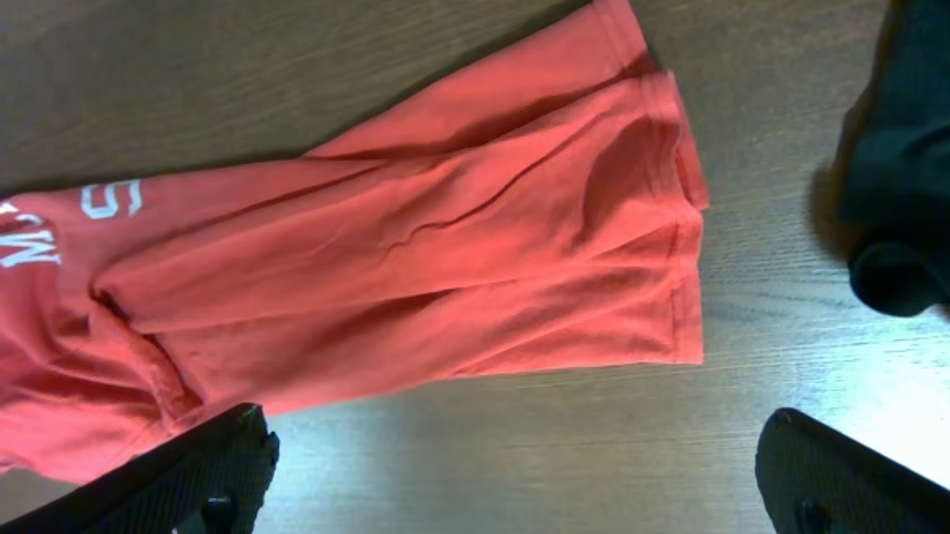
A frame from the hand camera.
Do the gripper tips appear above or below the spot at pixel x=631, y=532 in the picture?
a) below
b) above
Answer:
b)
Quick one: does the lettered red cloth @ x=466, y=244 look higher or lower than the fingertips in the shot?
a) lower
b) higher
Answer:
b)
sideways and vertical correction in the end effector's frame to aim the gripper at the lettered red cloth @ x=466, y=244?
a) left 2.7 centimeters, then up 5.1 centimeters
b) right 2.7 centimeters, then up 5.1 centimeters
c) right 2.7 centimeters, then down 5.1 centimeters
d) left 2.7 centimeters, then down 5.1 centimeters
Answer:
d)
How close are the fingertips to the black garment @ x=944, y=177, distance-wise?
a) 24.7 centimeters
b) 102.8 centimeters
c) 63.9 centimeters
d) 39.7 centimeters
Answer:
a)
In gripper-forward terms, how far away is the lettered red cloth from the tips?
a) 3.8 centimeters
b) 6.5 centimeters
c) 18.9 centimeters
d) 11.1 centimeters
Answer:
c)
